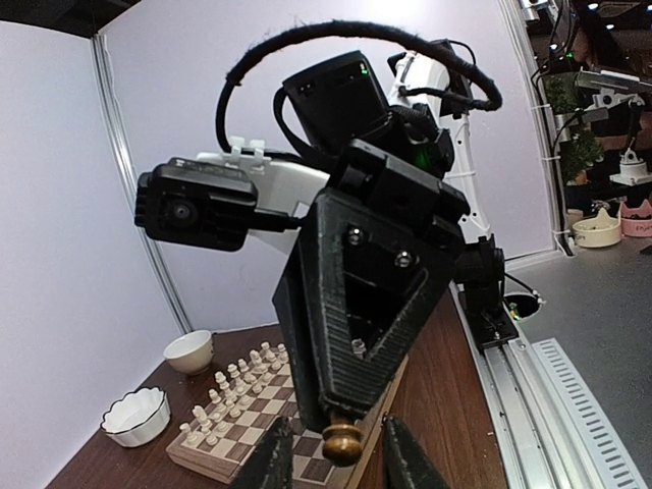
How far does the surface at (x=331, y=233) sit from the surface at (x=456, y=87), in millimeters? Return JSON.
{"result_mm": 401}
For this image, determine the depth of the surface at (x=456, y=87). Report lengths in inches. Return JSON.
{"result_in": 16.2}
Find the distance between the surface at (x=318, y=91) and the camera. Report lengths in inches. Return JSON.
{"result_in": 7.4}
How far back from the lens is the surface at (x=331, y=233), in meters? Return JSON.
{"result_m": 0.124}
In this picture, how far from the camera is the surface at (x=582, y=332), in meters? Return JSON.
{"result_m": 0.412}
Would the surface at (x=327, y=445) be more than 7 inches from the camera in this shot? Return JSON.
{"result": false}
